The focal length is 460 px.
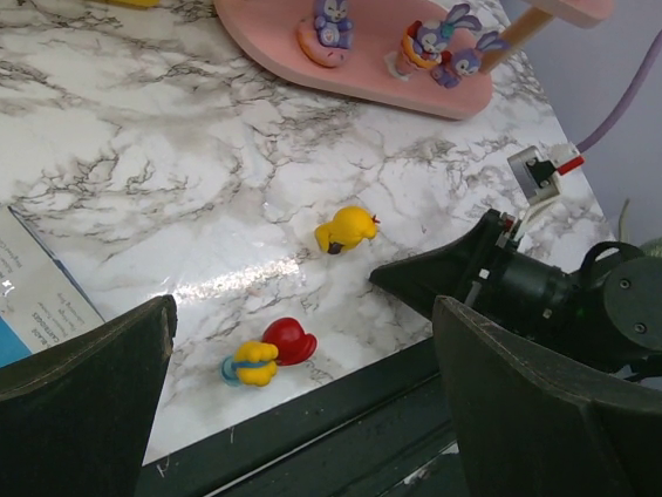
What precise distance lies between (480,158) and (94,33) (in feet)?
1.54

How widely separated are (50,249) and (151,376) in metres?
0.23

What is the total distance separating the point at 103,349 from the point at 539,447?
9.1 cm

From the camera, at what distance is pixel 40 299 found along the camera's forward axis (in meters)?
0.27

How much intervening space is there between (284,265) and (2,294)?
207mm

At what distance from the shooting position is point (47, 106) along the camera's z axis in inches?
13.38

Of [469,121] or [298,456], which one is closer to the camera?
[298,456]

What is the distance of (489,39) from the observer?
20.19 inches

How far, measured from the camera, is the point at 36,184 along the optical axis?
0.32 meters

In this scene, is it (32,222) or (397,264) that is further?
(397,264)

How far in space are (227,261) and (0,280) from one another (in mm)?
157

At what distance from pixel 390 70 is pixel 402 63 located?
1.9 centimetres

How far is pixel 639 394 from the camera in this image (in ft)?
0.24

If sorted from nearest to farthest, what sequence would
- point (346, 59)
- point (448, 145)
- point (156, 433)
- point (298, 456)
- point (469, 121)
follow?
point (156, 433), point (298, 456), point (346, 59), point (448, 145), point (469, 121)

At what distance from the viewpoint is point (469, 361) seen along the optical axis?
115mm

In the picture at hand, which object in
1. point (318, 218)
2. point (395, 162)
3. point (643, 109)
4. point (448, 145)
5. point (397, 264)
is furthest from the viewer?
point (643, 109)

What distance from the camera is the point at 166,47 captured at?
0.41 meters

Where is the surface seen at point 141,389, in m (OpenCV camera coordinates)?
(-0.051, 0.038, 0.121)

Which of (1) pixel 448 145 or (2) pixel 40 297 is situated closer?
(2) pixel 40 297

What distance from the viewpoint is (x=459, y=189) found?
57.0cm

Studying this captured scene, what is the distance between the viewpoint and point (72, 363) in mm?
90

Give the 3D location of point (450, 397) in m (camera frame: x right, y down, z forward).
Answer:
(0.034, 0.043, 0.132)

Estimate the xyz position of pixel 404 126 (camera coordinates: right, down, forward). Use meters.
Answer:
(0.089, -0.147, 0.555)
